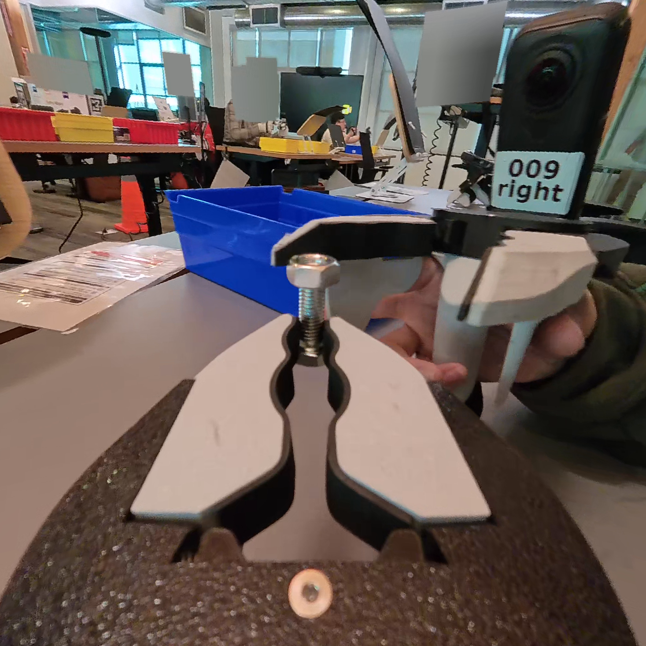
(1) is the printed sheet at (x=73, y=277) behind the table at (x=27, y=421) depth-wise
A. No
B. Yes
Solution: B. Yes
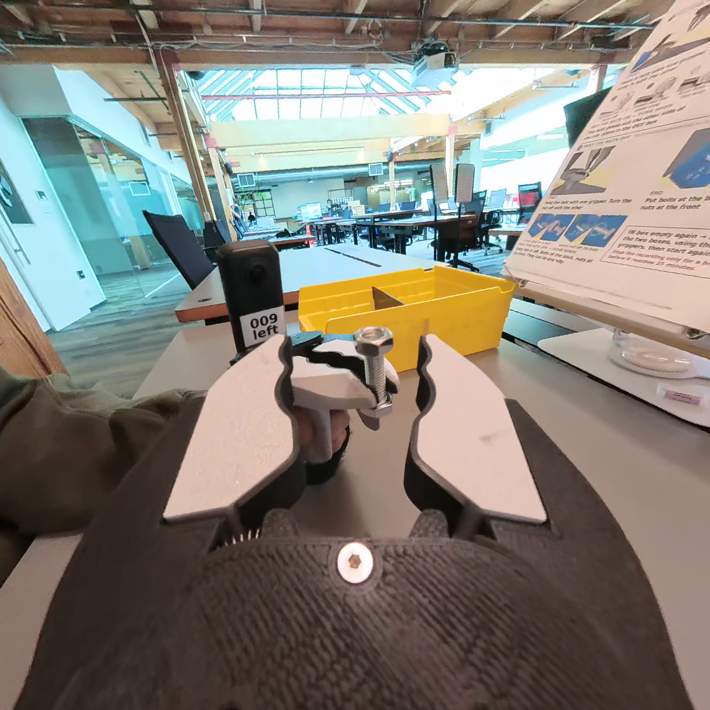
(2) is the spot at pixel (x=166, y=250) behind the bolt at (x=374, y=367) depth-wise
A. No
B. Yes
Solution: B. Yes
